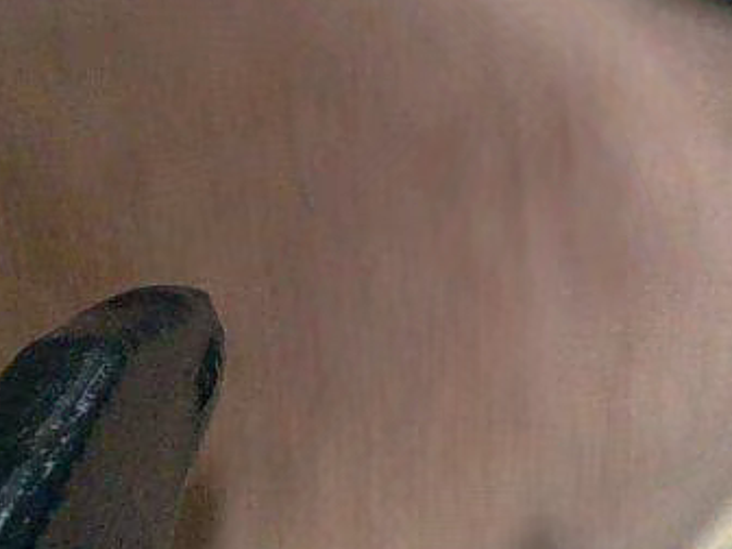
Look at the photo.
Estimate depth: the sofa seat at (377, 155). Answer in mm. Tell me briefly. Answer: Estimated at 204mm.
From the sofa seat at (377, 155), how far is the point at (160, 116) in mm? Tell me briefly. Answer: Close to 49mm.
What's the distance to the point at (600, 380) from the camera position in mm? Tell me briefly. Answer: About 198mm.
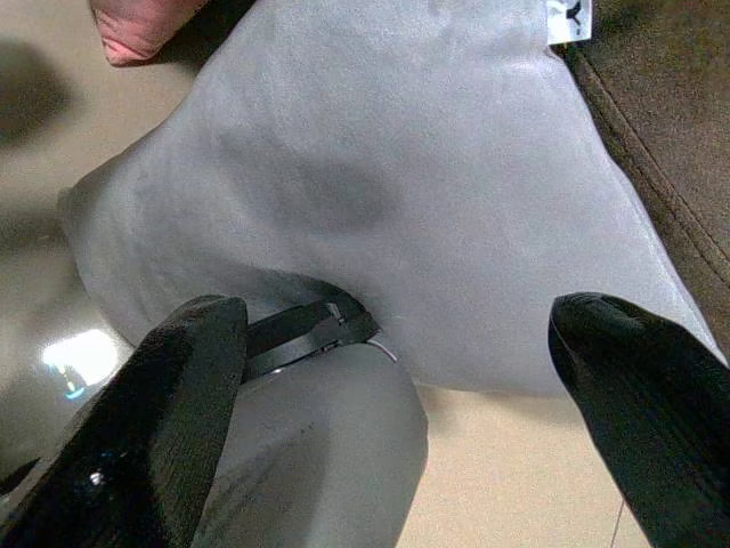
Estimate depth: the grey pillow at (434, 194). Answer in mm. Tell me briefly. Answer: Estimated at 159mm.
From the point at (653, 444), how far is the grey pillow at (434, 194) in mm? Tell me briefly. Answer: Close to 106mm.
What's the distance to the point at (256, 148) from the camera position in mm? Tell me briefly. Answer: About 189mm.
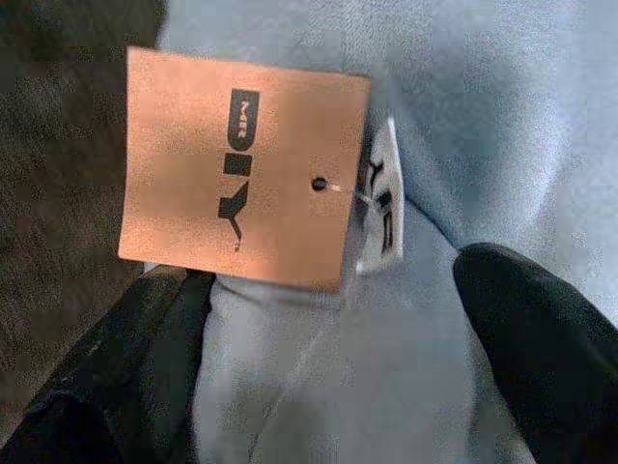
Estimate depth: the orange tag at (241, 164). Answer in mm. Tell me briefly. Answer: Estimated at 80mm.
From the orange tag at (241, 164), how far is the point at (235, 16) in mm? Tell me briefly. Answer: Close to 36mm.
What's the distance to the point at (577, 192) from the camera position in mm? Tell me briefly. Answer: About 96mm.
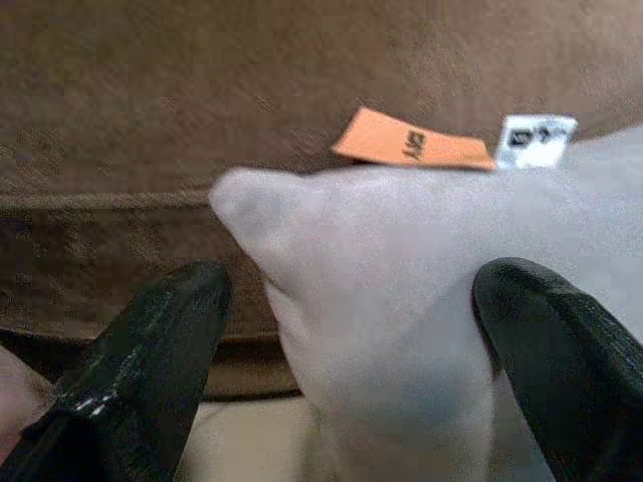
Estimate depth: the orange tag at (412, 150). Answer in mm. Tell me briefly. Answer: Estimated at 150mm.
From the point at (64, 43), how far is the orange tag at (412, 150) in mm? Tell me briefly. Answer: Close to 134mm.
What's the distance to the point at (64, 43) from the camera position in mm? Tell me briefly. Answer: About 148mm.
